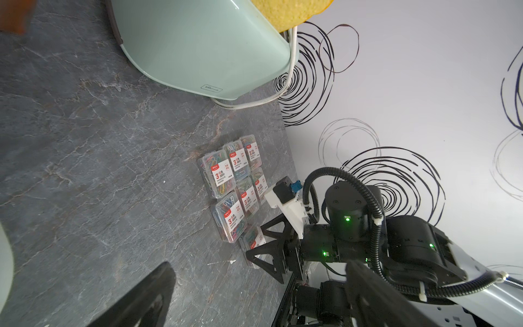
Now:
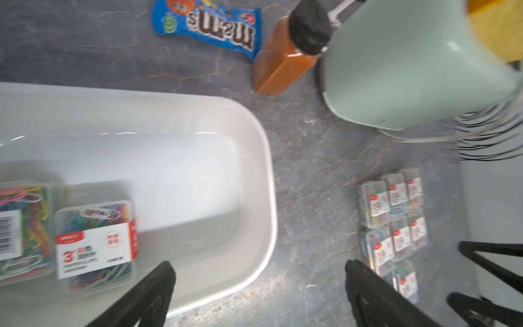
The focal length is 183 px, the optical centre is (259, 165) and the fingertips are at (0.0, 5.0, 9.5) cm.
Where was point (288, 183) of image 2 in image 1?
[84, 174]
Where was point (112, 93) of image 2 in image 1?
out of view
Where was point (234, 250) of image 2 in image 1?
out of view
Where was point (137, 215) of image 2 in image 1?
out of view
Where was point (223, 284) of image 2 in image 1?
out of view
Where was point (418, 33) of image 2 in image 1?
out of view
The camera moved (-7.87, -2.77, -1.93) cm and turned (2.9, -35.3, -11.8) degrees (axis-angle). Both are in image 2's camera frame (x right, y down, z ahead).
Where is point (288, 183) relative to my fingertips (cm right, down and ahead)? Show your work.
Match in image 1: (84, 174)
Lens distortion: small
Corrected for the turn = (84, 174) rotated by (-2.9, 35.3, 11.8) degrees = (232, 163)
Shift in x = 232 - 288 = -56 px
Pixels from centre = 232 - 259 = -27 px
Depth = (focal length * move right - pixels from centre * move ahead) / shift = (183 * (-7.87) - (-27) * (-1.93)) / (-56) = (-1440.21 - 52.11) / (-56) = -1492.32 / (-56) = 26.6 cm
Right of the camera ≈ 4.1 cm
Down from the camera ≈ 2.5 cm
From the fingertips = (right, down, depth) - fingertips = (4.1, 2.5, 26.6) - (0.0, 5.0, 9.5) = (4.1, -2.5, 17.1) cm
Between the fingers? no
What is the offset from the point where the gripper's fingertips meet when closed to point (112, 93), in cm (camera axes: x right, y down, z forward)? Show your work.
Match in image 1: out of view, so can't triangulate
Estimated depth ≈ 13.5 cm
Right of the camera ≈ -10.9 cm
Down from the camera ≈ -5.0 cm
From the fingertips = (right, down, depth) - fingertips = (-10.9, -5.0, 13.5) - (0.0, 5.0, 9.5) = (-10.9, -10.0, 4.0) cm
Between the fingers? no
